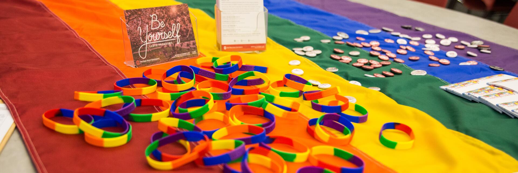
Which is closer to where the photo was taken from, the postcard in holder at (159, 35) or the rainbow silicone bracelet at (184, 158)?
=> The rainbow silicone bracelet
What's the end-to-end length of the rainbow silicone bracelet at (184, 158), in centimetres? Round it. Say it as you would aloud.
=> Seven centimetres
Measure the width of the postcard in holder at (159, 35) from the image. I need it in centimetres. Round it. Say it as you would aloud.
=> Twelve centimetres
